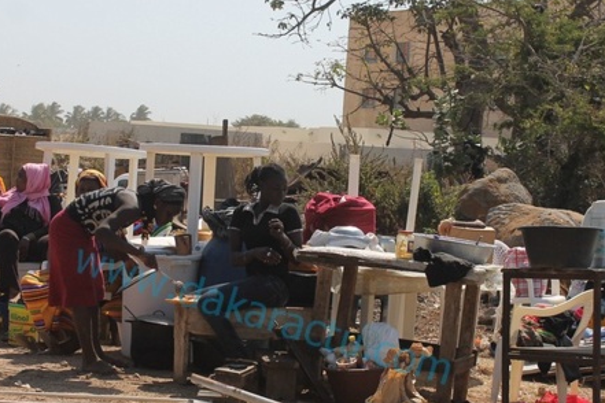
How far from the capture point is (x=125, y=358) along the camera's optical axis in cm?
843

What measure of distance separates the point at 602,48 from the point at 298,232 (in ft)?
44.2

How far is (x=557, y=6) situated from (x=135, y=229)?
1546cm

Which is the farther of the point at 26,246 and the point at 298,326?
the point at 26,246

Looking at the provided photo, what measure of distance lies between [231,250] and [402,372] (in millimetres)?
1833

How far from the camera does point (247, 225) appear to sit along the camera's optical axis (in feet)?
25.7

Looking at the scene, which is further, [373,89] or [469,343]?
[373,89]

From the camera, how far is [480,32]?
2080 centimetres

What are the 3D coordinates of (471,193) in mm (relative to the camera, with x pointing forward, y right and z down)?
(15100, 2086, -92)

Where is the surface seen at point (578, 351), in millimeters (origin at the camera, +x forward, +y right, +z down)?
(6683, 1508, 823)

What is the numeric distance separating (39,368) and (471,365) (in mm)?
2843

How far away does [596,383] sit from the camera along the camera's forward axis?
20.9ft

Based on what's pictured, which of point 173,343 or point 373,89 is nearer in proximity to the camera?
point 173,343

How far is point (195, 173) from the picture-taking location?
9218 millimetres

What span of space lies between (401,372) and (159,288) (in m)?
2.47

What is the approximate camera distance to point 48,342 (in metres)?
8.80

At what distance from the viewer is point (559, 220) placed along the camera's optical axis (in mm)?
13186

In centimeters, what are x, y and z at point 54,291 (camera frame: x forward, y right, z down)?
(797, -164, 59)

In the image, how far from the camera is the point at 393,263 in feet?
23.7

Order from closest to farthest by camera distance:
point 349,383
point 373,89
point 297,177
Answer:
1. point 349,383
2. point 297,177
3. point 373,89

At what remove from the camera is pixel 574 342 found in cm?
761

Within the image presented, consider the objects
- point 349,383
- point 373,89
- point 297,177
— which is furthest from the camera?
point 373,89

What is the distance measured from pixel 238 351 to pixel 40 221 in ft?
9.25
